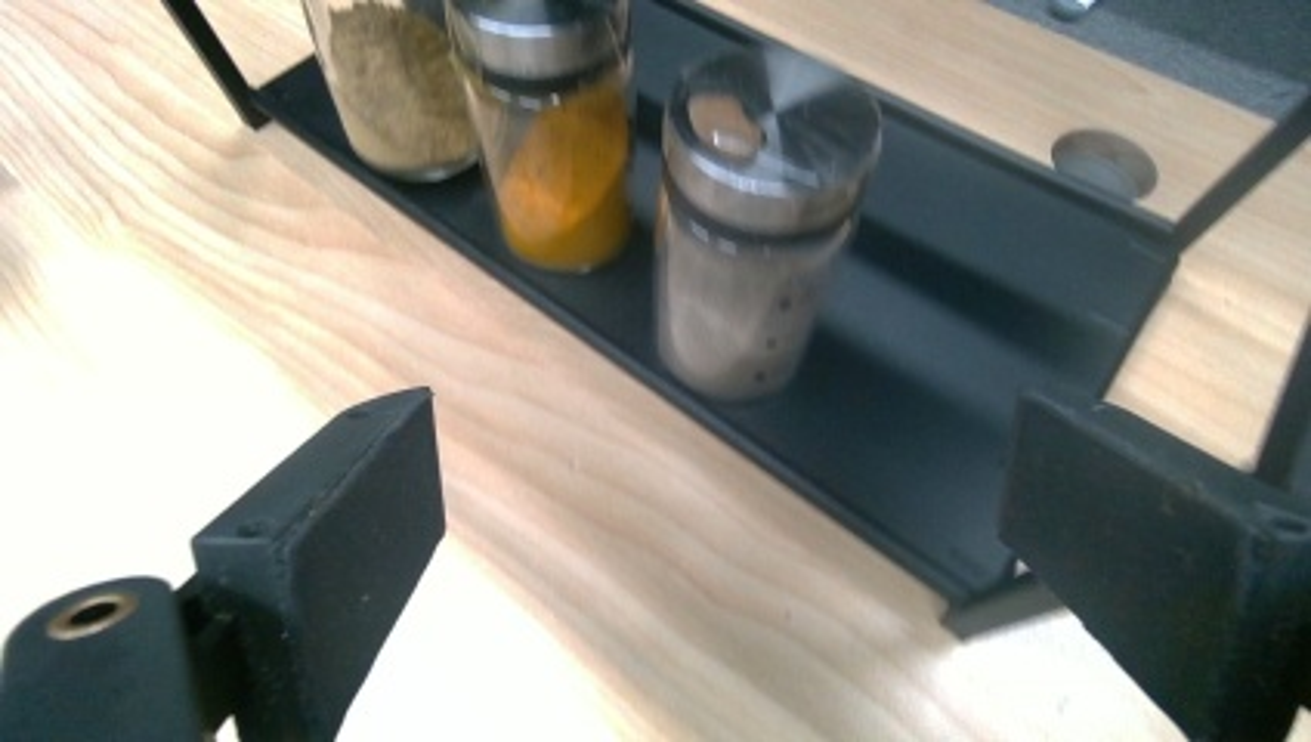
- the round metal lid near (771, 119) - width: 5.6 centimetres
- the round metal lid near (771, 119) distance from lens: 18.1 centimetres
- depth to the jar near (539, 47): 19.5 centimetres
